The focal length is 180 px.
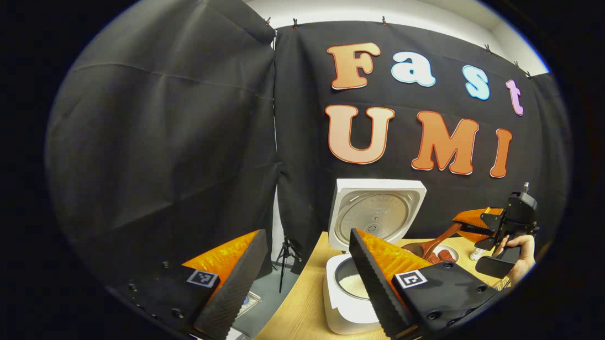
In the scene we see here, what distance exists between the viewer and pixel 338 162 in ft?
2.883

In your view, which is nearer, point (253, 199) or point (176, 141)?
point (176, 141)

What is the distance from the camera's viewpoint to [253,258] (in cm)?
11.8

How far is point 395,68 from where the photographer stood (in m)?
0.627

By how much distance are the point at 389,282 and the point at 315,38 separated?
1.124m

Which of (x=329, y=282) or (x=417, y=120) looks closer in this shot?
(x=329, y=282)

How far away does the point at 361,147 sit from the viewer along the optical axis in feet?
2.642

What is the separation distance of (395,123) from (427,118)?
16.3 cm

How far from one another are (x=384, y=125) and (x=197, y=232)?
899mm

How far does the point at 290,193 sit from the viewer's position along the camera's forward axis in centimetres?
102.9

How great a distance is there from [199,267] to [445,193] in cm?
97.0

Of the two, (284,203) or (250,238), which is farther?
(284,203)

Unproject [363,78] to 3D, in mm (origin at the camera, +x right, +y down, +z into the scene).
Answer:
(294, -504, 713)

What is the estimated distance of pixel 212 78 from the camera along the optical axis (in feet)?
1.540

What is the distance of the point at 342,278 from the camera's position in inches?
18.77

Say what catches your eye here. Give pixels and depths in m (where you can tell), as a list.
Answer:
- wooden spoon (429, 244)
- pot (352, 286): 0.447 m
- white rice cooker (341, 314)
- tripod (284, 254): 1.211 m

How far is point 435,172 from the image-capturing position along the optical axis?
0.667 meters

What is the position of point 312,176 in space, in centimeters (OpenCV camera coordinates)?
(5.8, 4.1, 98.2)
